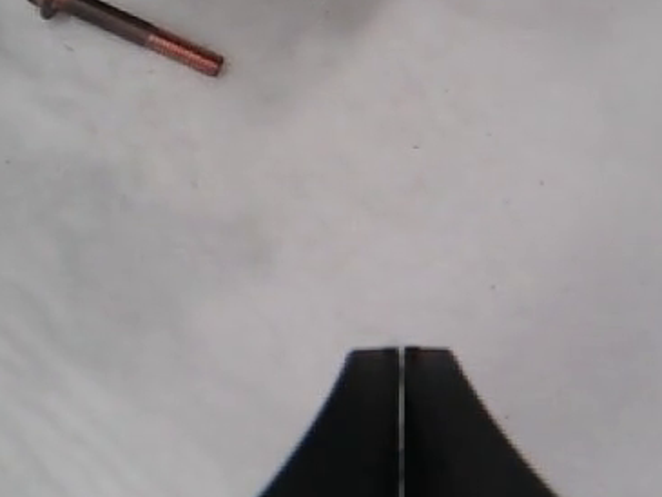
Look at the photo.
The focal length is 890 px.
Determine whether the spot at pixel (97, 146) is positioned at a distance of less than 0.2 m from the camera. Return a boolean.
False
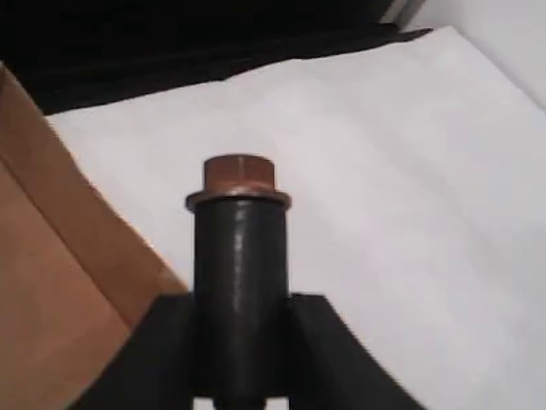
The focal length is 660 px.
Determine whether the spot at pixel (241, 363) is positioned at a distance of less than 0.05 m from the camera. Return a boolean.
False
